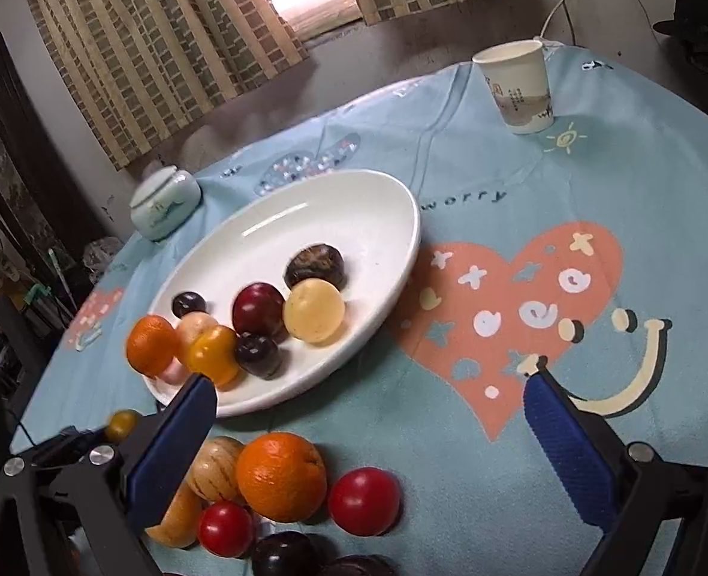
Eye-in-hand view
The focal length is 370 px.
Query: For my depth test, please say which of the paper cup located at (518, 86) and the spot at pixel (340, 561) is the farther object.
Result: paper cup located at (518, 86)
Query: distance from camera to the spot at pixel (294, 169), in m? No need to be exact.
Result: 0.50
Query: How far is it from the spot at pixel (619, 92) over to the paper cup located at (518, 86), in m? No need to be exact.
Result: 0.12
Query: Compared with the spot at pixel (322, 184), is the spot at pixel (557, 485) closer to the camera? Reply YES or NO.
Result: YES
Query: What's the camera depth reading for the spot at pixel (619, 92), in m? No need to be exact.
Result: 0.27
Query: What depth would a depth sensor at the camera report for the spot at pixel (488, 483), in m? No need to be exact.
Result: 0.14
